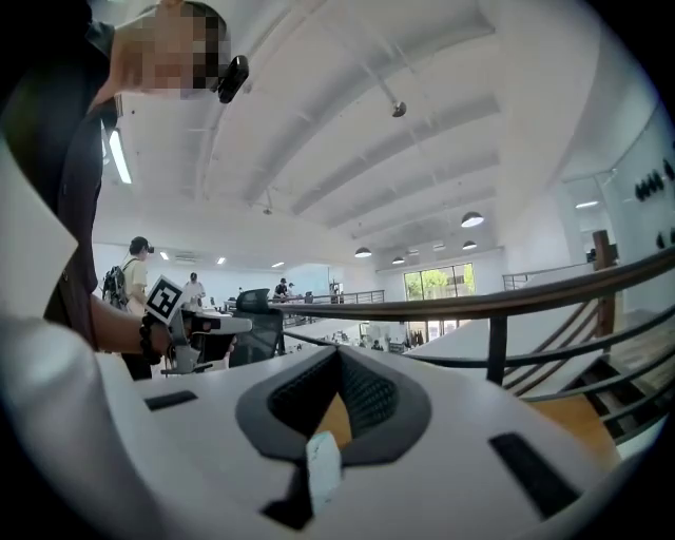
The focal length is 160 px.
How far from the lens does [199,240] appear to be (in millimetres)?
3258

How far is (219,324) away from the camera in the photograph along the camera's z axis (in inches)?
8.89

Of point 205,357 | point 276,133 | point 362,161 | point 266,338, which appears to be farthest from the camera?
point 362,161

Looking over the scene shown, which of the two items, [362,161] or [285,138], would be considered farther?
[362,161]

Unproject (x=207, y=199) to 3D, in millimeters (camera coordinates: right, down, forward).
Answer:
(-3307, -1691, 3211)

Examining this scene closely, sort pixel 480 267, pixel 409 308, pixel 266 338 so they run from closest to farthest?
pixel 409 308, pixel 266 338, pixel 480 267

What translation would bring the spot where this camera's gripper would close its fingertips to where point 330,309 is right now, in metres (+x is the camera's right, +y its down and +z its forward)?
(-0.026, 0.185, 0.737)

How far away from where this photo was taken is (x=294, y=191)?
157.23 inches

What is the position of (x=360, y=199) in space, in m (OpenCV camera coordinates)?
(0.717, -2.020, 4.601)

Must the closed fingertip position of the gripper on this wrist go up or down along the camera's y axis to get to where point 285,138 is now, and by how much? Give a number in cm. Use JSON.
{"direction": "up", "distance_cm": 234.1}

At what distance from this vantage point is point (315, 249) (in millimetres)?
5550

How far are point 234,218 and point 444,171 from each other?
18.607 feet

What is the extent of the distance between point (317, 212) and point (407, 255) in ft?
12.38

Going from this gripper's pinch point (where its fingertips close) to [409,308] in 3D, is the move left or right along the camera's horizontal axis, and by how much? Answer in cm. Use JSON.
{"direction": "right", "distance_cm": 28.5}

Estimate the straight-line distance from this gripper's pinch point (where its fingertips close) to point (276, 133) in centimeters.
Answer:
329.1

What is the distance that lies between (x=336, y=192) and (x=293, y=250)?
227.3cm

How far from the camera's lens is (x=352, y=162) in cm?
323.5

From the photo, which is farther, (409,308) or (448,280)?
(448,280)

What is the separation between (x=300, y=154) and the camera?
264.1 cm

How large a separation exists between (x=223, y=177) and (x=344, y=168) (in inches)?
109.11

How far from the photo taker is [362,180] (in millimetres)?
3750

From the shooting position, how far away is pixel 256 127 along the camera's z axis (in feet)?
6.32

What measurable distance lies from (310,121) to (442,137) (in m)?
2.53

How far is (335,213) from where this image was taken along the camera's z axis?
529.8 centimetres

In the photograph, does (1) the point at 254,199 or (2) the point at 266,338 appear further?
(1) the point at 254,199

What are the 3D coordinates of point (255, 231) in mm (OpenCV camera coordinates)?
(-2358, -1005, 4274)

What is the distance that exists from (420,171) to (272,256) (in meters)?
4.71
